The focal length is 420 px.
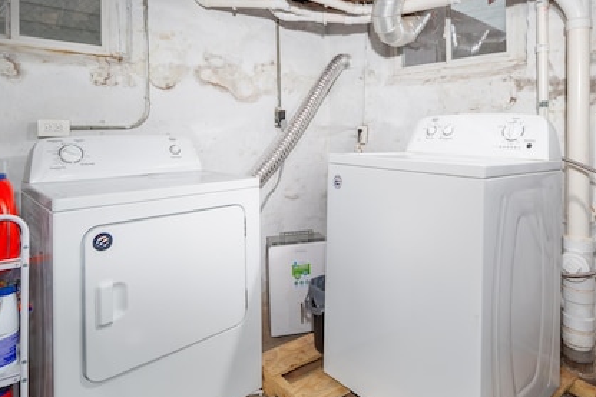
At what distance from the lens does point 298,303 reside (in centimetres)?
239

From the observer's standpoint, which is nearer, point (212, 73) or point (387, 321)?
point (387, 321)

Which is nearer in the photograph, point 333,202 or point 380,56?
point 333,202

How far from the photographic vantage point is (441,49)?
2.42 m

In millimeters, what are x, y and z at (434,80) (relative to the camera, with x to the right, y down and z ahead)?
(773, -651, 2370)

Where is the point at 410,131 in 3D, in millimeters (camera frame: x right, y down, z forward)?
(676, -394, 2507)

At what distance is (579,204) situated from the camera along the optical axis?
66.5 inches

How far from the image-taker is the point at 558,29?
6.14 feet

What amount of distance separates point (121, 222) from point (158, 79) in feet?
3.49

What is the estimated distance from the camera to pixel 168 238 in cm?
150

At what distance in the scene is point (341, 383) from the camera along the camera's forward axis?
1.70 metres

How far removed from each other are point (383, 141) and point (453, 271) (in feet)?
5.10

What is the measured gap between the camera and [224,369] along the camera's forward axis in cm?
169

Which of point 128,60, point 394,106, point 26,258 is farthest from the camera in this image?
point 394,106

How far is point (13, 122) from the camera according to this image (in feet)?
6.10

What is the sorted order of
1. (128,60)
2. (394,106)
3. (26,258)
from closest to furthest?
(26,258)
(128,60)
(394,106)

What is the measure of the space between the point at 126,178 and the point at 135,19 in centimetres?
85

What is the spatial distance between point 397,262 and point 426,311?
191 millimetres

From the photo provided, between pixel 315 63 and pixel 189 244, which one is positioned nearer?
pixel 189 244

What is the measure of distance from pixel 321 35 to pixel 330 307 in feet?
6.09

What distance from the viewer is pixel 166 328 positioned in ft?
4.94

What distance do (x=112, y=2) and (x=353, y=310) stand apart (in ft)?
5.85

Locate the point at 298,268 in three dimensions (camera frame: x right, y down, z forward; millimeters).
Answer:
(11, 411, 2421)
